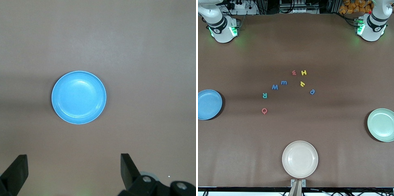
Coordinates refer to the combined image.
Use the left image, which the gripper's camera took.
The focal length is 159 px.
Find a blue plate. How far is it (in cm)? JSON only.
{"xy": [79, 97], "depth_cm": 58.9}
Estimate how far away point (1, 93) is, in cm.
56.6
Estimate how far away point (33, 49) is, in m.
0.54
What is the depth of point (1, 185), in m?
0.10
